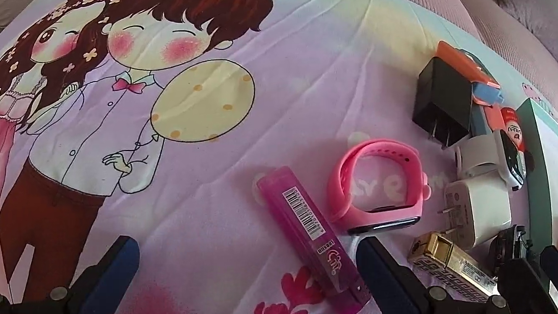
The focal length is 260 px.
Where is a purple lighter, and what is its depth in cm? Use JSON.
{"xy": [292, 206], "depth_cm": 11.7}
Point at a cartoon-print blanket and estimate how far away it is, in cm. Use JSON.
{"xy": [134, 104], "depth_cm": 15.2}
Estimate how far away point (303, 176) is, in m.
0.132
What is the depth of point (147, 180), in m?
0.129
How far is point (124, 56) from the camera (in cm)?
16.9
